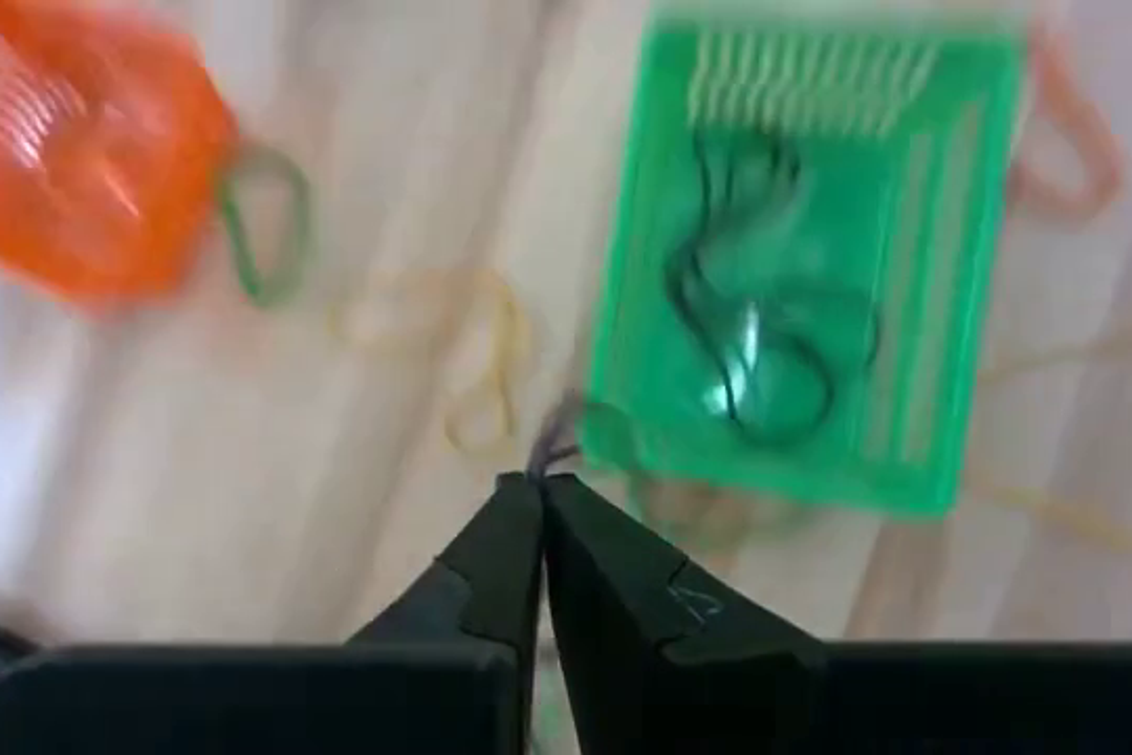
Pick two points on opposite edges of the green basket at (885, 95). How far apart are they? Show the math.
Real size ≈ 11.1 cm
Edge pixels: (618, 215), (988, 277)
Size in pixels = √((988 − 618)² + (277 − 215)²) = 375 px
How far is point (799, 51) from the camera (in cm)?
22.3
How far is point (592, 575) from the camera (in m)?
0.075
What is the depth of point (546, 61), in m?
0.286
